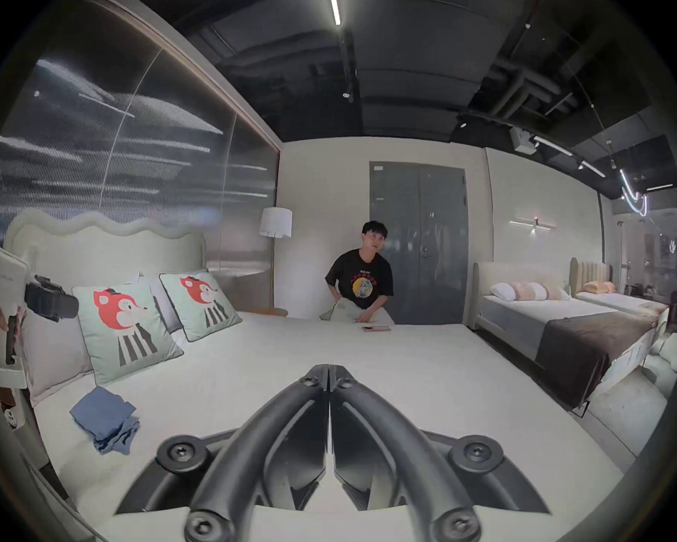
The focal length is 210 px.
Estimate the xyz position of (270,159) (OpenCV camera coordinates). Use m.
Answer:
(-0.981, -1.631, 2.706)

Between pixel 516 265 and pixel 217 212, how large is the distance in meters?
3.813

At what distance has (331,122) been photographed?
9.083 feet

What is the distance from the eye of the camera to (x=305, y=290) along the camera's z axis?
9.555 ft

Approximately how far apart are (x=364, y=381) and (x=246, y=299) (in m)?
2.033

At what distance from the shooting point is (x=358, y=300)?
5.460 feet

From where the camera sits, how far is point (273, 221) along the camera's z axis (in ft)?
7.140

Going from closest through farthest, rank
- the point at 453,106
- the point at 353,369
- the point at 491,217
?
the point at 353,369 → the point at 453,106 → the point at 491,217

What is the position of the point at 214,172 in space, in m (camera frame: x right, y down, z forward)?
(-1.156, -0.929, 1.624)

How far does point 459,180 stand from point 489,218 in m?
0.721

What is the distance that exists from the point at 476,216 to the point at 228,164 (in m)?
3.257

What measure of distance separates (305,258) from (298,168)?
1368 mm

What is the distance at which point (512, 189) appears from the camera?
2439 mm

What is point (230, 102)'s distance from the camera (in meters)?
1.568

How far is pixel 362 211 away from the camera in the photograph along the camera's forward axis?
2.811m

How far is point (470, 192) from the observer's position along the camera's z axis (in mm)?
2589

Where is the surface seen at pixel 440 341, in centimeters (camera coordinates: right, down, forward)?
(53.2, 36.5, 97.8)

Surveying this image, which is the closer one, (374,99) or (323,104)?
(374,99)

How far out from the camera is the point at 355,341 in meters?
1.003

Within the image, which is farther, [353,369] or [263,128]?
[263,128]

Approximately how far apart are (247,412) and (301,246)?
101.42 inches

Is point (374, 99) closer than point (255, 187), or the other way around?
point (374, 99)

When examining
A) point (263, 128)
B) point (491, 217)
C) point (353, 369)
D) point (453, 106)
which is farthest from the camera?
point (491, 217)
